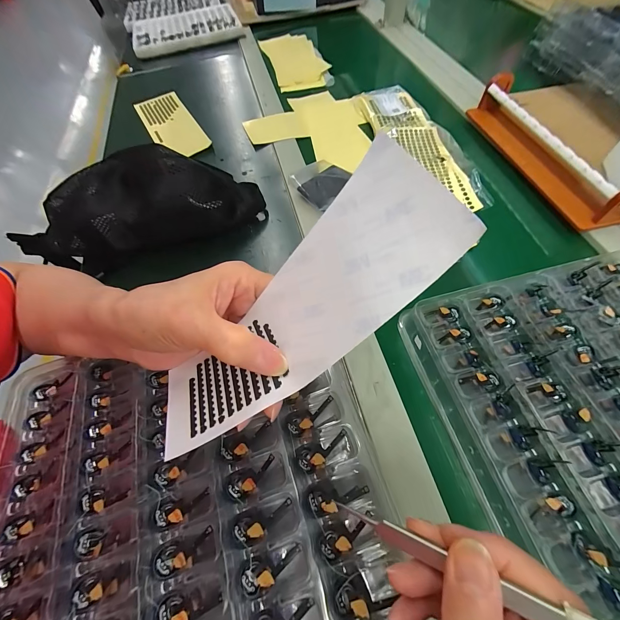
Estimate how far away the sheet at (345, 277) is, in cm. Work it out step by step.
Opposite edges: (424, 167), (165, 461)
Physical size ≈ 19.9 cm
Size in pixels = √((424 - 165)² + (461 - 167)²) = 392 px
Focal length ≈ 290 px
Depth = focal length · physical size / size in pixels = 290 · 19.9 / 392 = 14.7 cm
